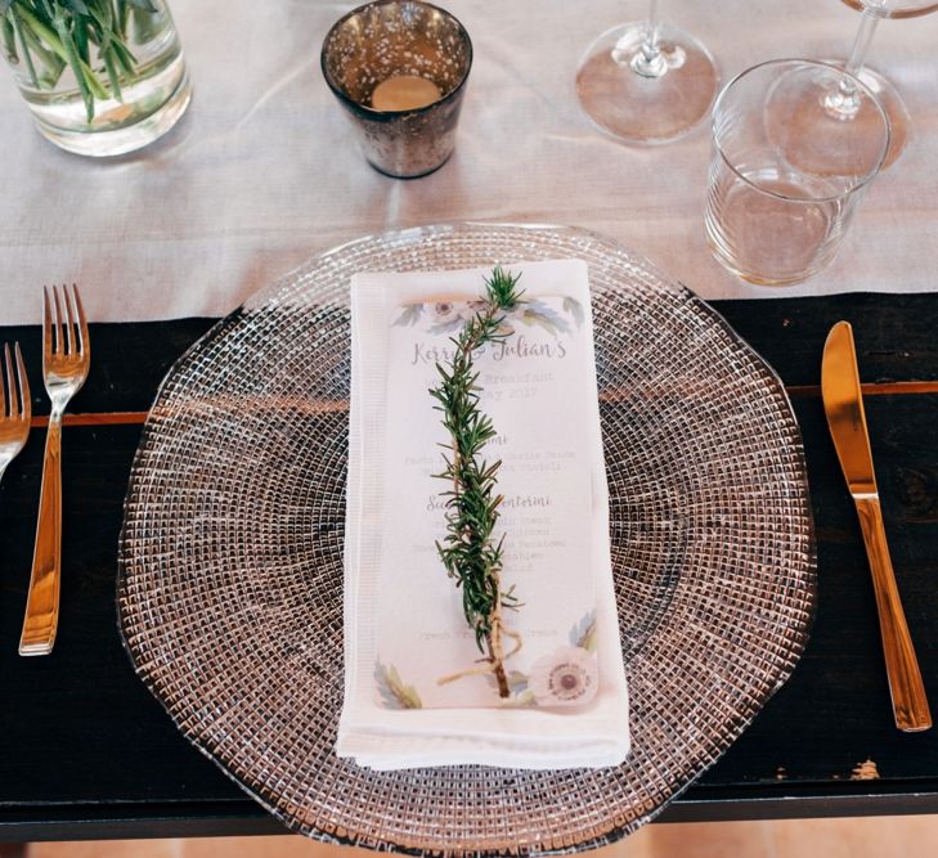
What's the z-distance of the rosemary sprig at 476,484 from the camera?
Options: 1.02 meters | 0.67 meters
=> 0.67 meters
Which is farther out, the glass tumbler at 786,170 or pixel 41,646?
Options: pixel 41,646 | the glass tumbler at 786,170
=> the glass tumbler at 786,170
Compute the depth of the gold knife in camera coordinates.
Options: 0.29 meters | 0.70 meters | 0.45 meters
=> 0.70 meters
